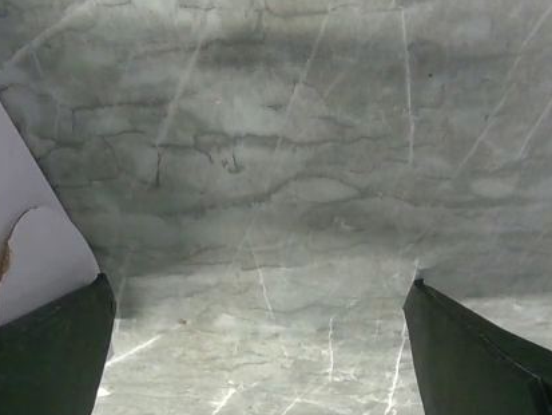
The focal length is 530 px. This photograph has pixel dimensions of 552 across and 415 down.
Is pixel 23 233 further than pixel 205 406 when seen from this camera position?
No

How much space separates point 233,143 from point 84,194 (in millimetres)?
45

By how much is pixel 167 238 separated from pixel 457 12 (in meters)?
0.091

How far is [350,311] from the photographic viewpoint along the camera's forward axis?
16.0 centimetres

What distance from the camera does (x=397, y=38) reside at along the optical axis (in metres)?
0.101

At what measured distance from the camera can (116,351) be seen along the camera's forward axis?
0.623 feet

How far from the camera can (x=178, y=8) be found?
10.2 centimetres

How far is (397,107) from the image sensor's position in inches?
4.37

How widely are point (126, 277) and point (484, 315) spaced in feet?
0.355

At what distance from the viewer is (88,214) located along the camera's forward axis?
143 mm

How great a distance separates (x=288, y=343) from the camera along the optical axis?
0.175 m

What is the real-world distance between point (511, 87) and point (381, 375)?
0.114 meters

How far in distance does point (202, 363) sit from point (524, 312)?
11.0 centimetres

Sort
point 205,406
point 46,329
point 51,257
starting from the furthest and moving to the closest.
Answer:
point 205,406 → point 51,257 → point 46,329

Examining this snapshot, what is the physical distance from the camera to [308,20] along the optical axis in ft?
0.330

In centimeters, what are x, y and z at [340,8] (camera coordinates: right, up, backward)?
(1.2, 3.7, -9.8)

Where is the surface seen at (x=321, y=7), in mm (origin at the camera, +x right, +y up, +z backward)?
(8, 37, -99)

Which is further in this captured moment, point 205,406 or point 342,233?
point 205,406

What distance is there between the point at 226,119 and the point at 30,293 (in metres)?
0.061

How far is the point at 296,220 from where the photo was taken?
13.6 centimetres

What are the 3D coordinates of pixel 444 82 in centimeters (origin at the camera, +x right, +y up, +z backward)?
(3.4, 2.5, -10.6)

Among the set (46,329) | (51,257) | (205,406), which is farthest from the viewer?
(205,406)

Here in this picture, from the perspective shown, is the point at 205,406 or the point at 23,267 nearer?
the point at 23,267
